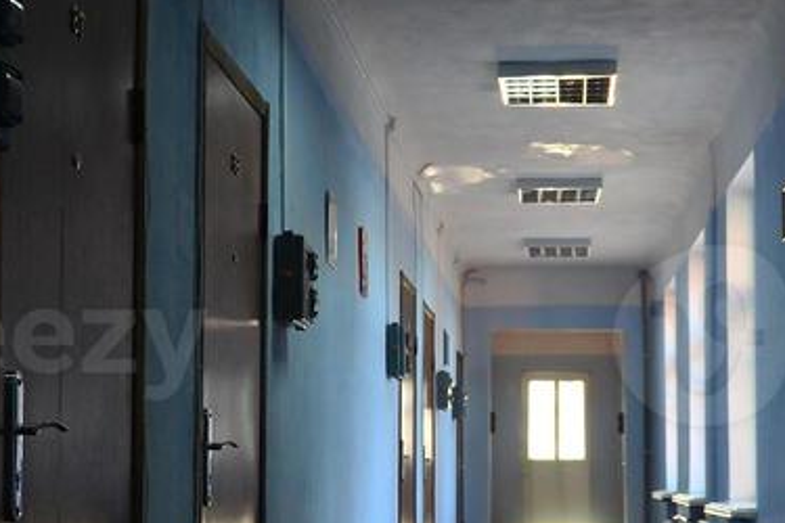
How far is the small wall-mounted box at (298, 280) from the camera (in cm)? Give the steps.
Edge pixels: (295, 231), (295, 330)
Physical size ~ 34.5 cm
Size in the image = 330 - 231 = 99 px
Focal length ~ 1490 px
Distance = focal length * physical size / size in the image = 1490 * 34.5 / 99 = 519.2 cm
